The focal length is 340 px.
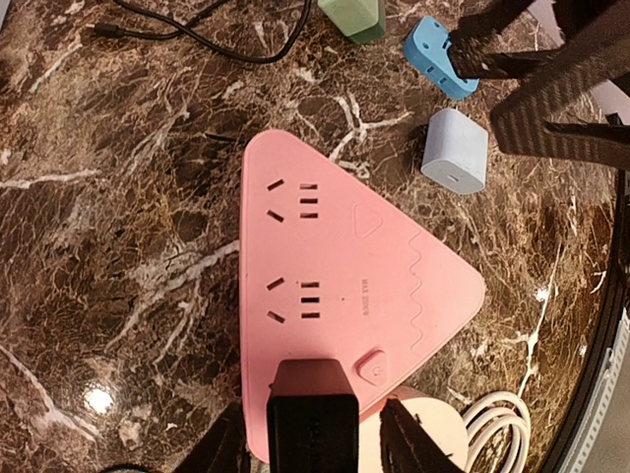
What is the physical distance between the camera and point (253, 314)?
0.135 meters

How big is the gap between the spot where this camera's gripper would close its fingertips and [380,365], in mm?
52

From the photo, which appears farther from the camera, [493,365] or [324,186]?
[493,365]

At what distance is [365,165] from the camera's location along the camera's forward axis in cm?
19.6

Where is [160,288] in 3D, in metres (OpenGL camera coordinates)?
(-0.070, -0.024, -0.151)

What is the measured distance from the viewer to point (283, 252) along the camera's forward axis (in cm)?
14.0

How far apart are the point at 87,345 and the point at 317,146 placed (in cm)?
16.2

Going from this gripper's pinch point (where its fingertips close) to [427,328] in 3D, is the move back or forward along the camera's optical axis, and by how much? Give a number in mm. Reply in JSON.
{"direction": "forward", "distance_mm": 50}

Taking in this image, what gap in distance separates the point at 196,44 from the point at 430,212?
0.179 m

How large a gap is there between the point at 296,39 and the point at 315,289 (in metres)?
0.160

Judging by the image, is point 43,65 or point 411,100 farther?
point 411,100

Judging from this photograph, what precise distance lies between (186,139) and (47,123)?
83 millimetres

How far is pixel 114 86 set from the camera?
0.154 metres

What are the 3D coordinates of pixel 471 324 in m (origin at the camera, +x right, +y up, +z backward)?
(0.112, -0.059, -0.207)

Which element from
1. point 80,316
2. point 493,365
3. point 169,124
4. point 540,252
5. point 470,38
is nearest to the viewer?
point 470,38

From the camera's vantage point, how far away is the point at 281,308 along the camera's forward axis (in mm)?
136

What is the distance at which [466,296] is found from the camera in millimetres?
146

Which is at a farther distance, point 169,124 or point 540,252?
point 540,252

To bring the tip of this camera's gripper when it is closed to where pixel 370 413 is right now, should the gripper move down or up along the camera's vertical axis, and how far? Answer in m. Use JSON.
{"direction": "down", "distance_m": 0.030}

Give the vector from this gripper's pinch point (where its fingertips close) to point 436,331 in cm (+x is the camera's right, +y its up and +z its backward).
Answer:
(5.7, 1.1, -5.0)

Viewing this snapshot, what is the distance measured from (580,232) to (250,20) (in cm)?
36.3

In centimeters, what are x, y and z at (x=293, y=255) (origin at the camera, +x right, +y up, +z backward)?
(-0.5, -0.7, -14.0)

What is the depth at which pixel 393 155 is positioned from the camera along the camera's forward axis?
20.4cm

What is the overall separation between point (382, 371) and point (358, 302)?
3.2 cm

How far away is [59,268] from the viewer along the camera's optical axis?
135 mm

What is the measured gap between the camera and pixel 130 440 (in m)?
0.133

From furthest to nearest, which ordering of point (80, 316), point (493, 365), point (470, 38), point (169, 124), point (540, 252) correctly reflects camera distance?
point (540, 252)
point (493, 365)
point (169, 124)
point (80, 316)
point (470, 38)
